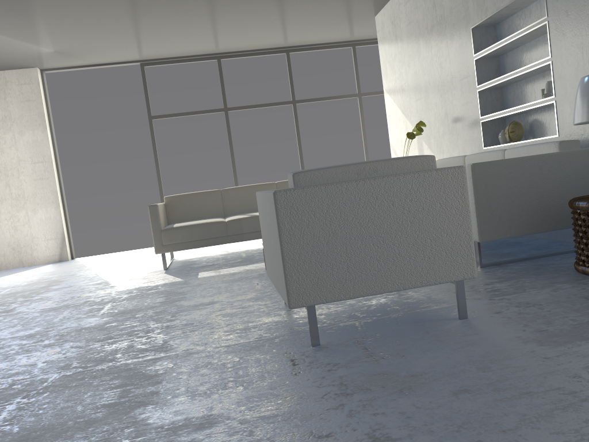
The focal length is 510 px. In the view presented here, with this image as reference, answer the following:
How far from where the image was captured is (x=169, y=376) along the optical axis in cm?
179

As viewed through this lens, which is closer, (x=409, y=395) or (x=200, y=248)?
(x=409, y=395)

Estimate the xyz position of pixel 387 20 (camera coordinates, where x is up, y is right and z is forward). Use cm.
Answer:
(230, 107, 586)

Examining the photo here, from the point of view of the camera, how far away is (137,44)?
6.08 m

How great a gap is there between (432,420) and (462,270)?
0.84 metres

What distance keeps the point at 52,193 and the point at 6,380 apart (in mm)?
5120

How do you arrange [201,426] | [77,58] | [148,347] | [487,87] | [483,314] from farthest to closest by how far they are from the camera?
[77,58]
[487,87]
[148,347]
[483,314]
[201,426]

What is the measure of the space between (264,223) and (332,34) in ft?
16.7

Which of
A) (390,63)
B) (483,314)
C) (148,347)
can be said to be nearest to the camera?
(483,314)

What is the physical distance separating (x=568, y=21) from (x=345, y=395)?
9.14 feet

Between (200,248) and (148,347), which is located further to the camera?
(200,248)

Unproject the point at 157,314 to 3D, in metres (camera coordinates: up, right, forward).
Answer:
(-0.51, -0.75, 2.79)

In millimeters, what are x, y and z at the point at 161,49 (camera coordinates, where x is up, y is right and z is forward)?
(2159, -1673, 6436)

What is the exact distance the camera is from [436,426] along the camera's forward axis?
1.20 metres

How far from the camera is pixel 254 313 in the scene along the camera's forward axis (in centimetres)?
252

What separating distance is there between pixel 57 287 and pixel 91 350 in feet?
7.82

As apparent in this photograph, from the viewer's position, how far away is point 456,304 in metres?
2.21

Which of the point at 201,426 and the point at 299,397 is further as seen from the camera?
the point at 299,397

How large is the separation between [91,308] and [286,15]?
13.2ft

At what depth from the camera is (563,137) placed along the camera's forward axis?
3.25m

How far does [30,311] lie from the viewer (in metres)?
3.38

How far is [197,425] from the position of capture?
1374mm

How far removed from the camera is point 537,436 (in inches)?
43.4
